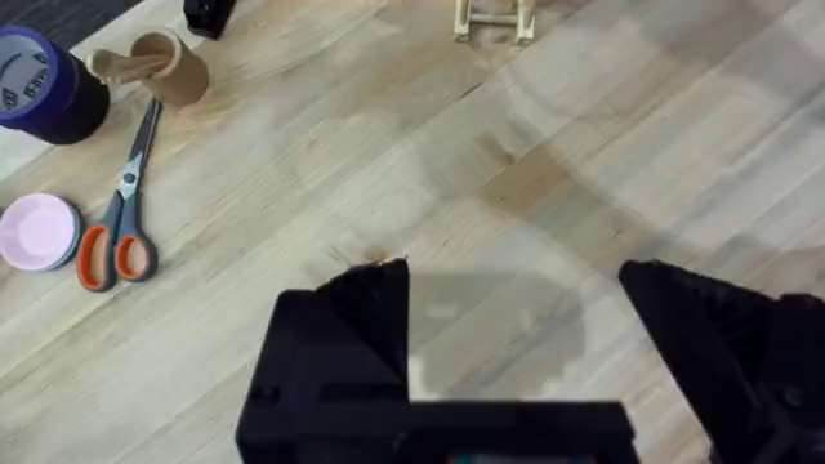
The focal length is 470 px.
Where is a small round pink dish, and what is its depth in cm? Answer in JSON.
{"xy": [36, 231], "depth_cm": 48.5}
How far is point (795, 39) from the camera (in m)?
0.494
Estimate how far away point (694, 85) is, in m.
0.490
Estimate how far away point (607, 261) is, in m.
0.464
